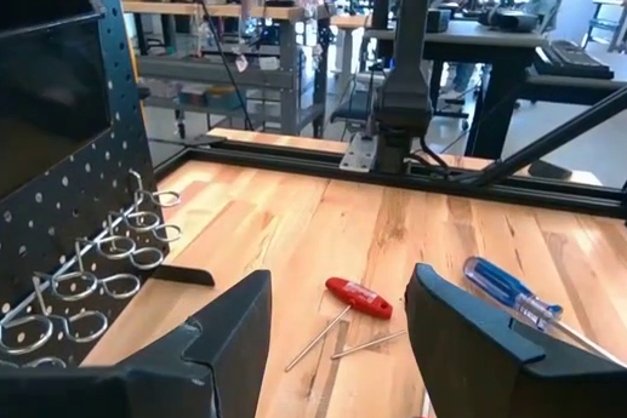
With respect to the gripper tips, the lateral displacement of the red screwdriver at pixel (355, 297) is 1.7 inches to the right.
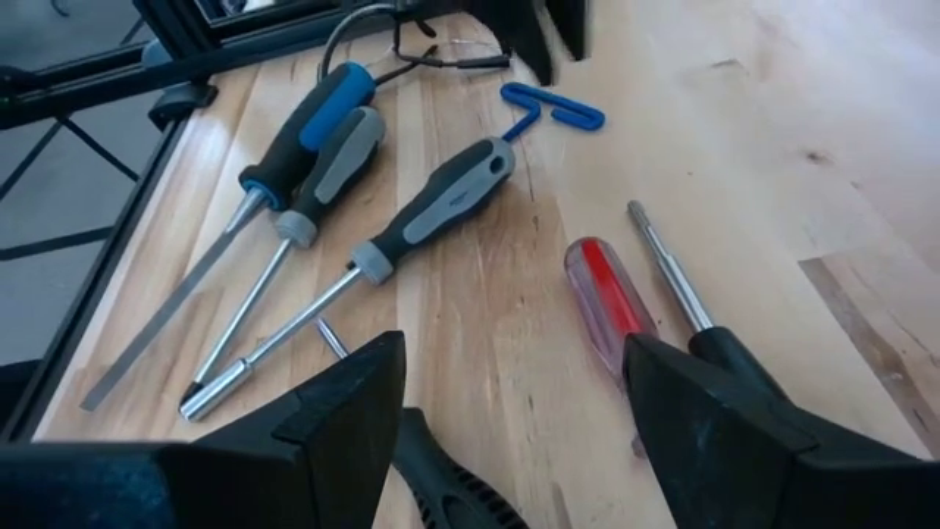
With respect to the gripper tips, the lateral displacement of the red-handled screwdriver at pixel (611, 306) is 1.7 inches to the right.
